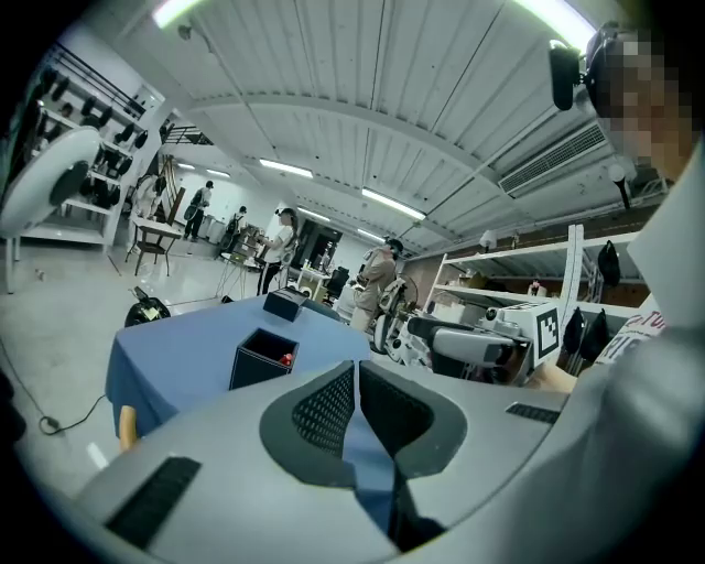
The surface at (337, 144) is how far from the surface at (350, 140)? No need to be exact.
~0.3 m
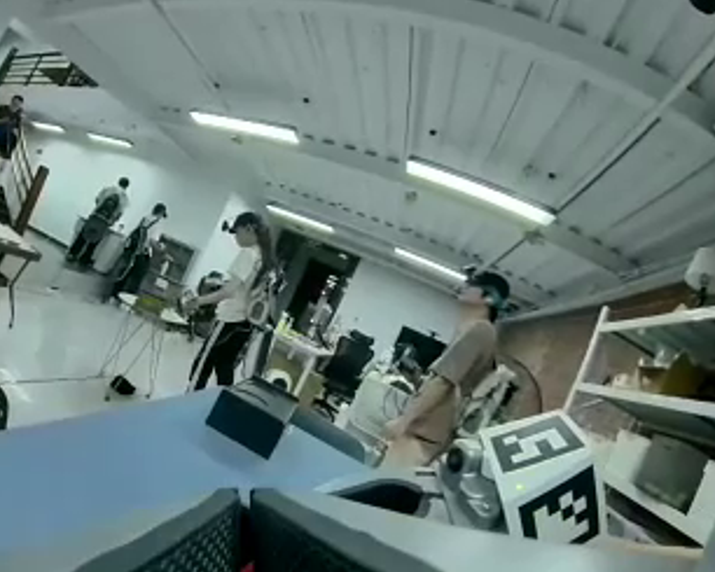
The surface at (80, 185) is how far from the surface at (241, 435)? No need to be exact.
~5.0 m
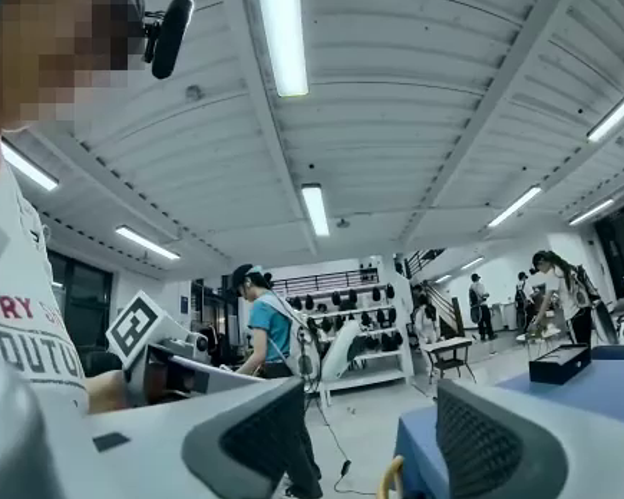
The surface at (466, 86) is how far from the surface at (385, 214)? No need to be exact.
~2.1 m
